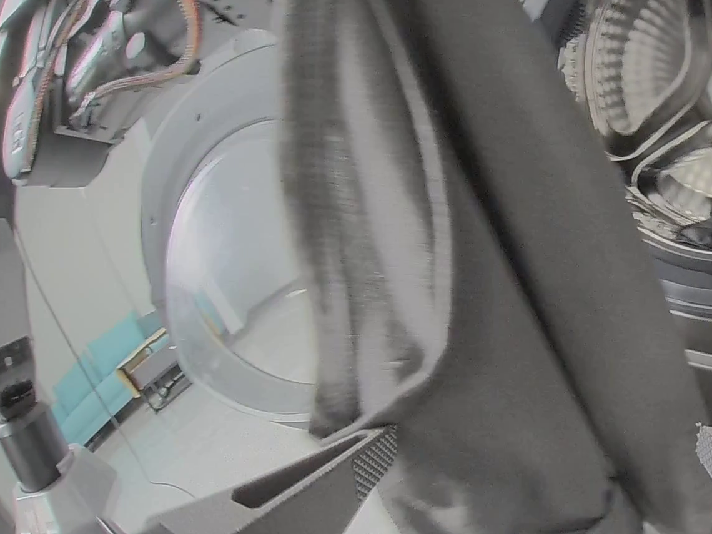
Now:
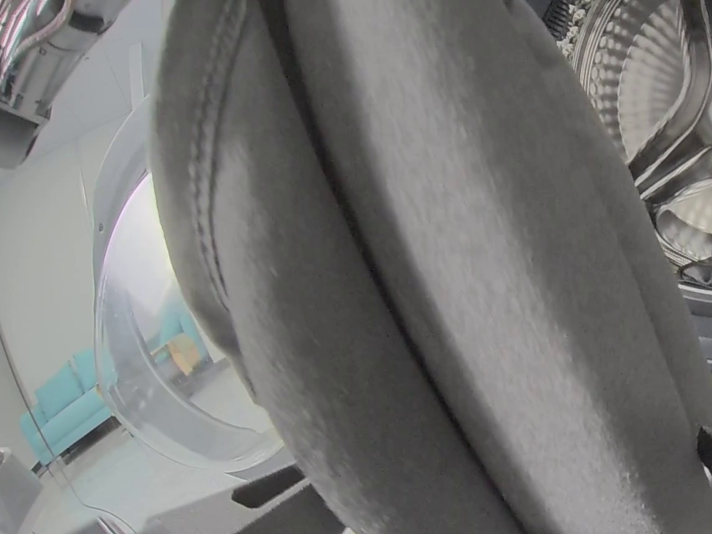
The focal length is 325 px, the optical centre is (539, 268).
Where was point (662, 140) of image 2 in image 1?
[665, 110]
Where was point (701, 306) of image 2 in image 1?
[695, 262]
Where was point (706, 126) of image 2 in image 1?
[705, 101]
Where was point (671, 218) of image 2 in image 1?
[671, 182]
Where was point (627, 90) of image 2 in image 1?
[631, 60]
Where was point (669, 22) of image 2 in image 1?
out of view
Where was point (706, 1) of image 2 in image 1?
out of view
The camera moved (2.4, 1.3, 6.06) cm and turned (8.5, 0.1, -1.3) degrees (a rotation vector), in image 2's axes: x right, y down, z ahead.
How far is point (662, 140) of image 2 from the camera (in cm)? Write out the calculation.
In image 1: (665, 110)
Lens distortion: too large to triangulate
Estimated depth ≈ 43.7 cm
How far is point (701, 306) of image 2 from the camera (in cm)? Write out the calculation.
In image 1: (695, 262)
Lens distortion: too large to triangulate
Estimated depth ≈ 26.0 cm
